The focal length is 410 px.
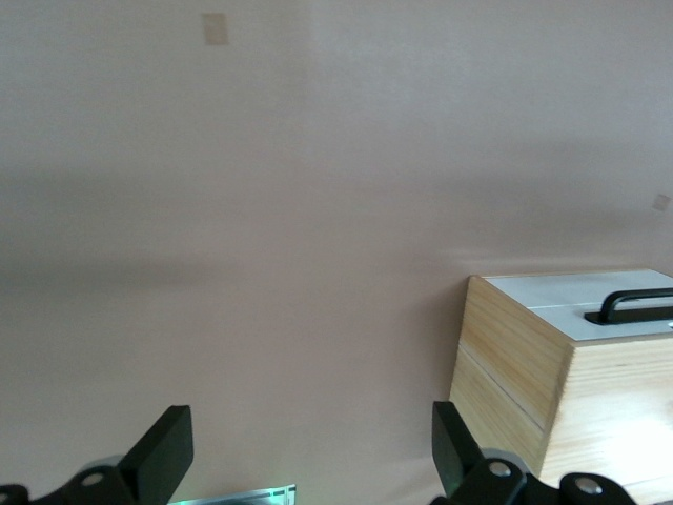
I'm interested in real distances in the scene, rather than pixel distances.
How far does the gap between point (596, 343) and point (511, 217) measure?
0.223m

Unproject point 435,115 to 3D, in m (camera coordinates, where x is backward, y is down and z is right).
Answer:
(-0.506, -0.177, 0.119)

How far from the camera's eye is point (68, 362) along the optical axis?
0.499 m

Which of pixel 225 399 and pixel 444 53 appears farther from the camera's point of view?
pixel 225 399

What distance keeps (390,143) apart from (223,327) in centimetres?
31.8

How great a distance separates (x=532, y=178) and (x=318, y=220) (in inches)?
12.20

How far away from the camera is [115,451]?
555 mm

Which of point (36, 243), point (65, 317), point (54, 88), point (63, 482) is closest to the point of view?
point (54, 88)

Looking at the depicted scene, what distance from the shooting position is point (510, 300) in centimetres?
51.1

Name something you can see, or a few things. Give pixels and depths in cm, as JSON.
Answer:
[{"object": "handle", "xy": [644, 315], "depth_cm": 47.9}]

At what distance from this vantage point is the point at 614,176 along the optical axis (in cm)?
60.2

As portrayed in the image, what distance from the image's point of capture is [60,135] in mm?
418

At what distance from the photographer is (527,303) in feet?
1.640

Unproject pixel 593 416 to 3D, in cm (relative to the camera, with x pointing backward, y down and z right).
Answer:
(-44.5, 17.5, 27.9)

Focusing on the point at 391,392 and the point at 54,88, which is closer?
the point at 54,88

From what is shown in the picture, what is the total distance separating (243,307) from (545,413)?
1.240 feet

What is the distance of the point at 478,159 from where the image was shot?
0.540 m

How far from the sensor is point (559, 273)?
634mm
